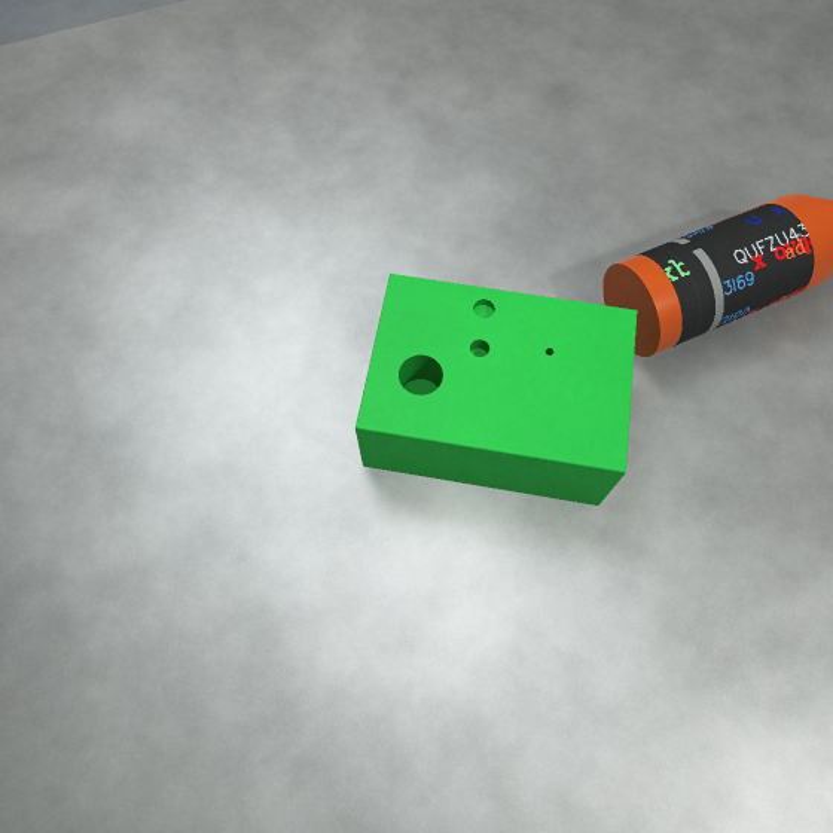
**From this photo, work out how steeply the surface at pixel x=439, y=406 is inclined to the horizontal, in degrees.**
0°.

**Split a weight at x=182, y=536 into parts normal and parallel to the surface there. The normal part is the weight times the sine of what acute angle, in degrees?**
90°.

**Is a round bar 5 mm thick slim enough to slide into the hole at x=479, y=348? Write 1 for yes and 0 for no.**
1

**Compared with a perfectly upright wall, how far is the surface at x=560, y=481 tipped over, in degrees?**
0°.

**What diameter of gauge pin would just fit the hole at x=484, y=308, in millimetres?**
12 mm.

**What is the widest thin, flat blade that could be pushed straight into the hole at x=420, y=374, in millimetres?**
25 mm.

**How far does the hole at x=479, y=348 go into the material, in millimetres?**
10 mm.

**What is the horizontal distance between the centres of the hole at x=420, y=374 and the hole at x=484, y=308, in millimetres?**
55 mm.

